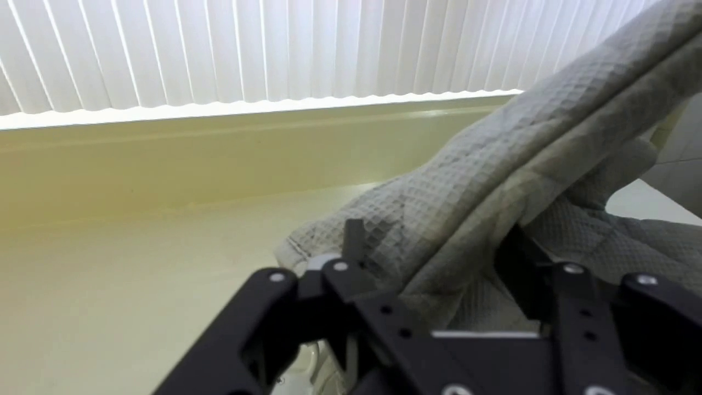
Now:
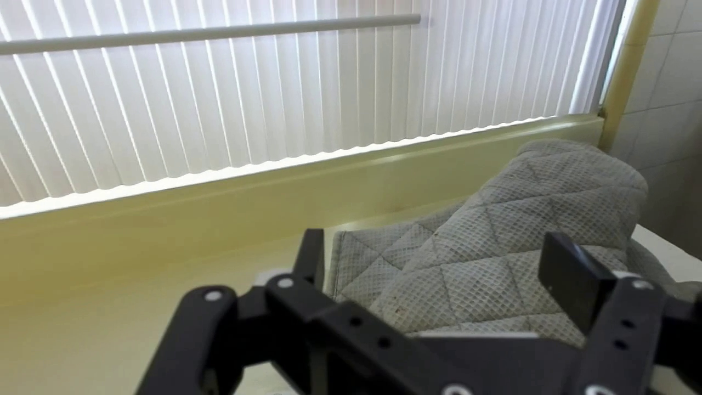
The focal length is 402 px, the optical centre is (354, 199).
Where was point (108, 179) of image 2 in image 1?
[94, 99]
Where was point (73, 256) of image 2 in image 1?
[50, 187]
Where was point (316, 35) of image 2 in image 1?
out of view
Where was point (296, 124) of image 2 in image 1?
[326, 58]
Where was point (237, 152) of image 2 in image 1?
[252, 85]
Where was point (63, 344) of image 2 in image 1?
[31, 289]
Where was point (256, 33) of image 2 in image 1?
out of view
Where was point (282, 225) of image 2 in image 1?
[297, 178]
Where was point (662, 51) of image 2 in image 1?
out of view
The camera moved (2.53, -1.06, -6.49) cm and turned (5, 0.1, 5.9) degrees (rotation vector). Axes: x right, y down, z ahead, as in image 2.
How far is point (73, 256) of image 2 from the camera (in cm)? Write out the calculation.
In image 1: (50, 187)
Lens distortion: small
With the camera's turn undone = (50, 187) rotated by (-5, -0.1, -5.9) degrees = (50, 254)
Disparity in x = 50 - 73 = -23 px
Pixels from centre = 50 - 354 = -304 px
Depth = (focal length * move right - pixels from centre * move ahead) / disparity = (402 * 2.53 - (-304) * (-6.49)) / (-23) = (1017.06 - 1972.96) / (-23) = -955.9 / (-23) = 41.6 cm
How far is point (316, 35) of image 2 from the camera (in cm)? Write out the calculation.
In image 1: out of view, so can't triangulate
Depth: about 40.0 cm
